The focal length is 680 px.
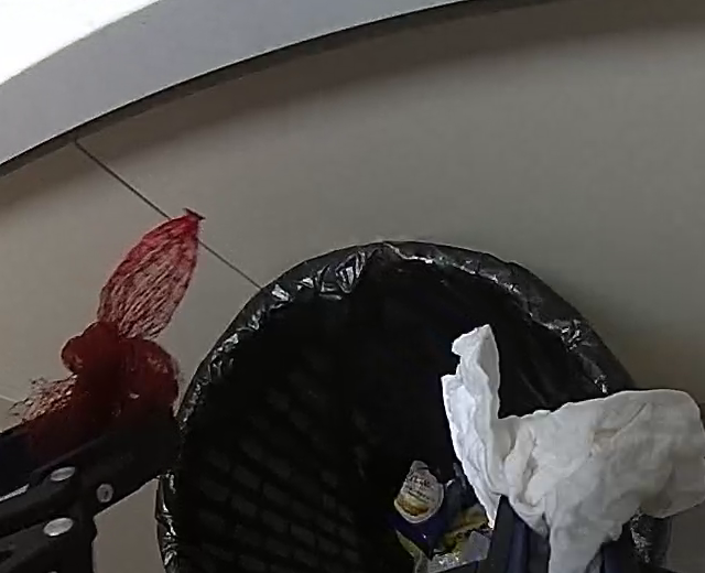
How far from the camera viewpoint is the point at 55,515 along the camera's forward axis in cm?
14.8

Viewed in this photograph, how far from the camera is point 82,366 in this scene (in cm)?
20.0

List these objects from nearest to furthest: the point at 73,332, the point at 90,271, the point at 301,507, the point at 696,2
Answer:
the point at 696,2 → the point at 90,271 → the point at 301,507 → the point at 73,332

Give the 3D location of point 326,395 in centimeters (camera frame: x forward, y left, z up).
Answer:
(44.9, 1.8, -7.1)

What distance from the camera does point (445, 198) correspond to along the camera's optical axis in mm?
335

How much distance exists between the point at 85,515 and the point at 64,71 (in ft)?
0.50

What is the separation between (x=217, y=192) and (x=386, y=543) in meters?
0.34

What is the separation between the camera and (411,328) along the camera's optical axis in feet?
1.37

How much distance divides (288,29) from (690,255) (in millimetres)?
290

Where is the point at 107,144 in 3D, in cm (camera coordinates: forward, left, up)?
(29.7, 11.7, 6.5)

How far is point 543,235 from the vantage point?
36.3 cm

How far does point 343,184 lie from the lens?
0.33m

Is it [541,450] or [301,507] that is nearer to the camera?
[541,450]

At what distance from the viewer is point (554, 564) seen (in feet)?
0.33

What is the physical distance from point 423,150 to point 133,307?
0.15m

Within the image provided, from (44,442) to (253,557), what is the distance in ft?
0.82

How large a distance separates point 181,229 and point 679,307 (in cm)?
38.3

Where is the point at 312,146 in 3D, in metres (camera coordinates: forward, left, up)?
(0.298, 0.020, 0.062)

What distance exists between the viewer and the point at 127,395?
20.4 cm

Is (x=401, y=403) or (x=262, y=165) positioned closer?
(x=262, y=165)

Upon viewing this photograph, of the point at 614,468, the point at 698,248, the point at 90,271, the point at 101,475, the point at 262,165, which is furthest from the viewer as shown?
the point at 90,271

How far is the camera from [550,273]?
1.337ft

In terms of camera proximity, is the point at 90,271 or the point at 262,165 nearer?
the point at 262,165
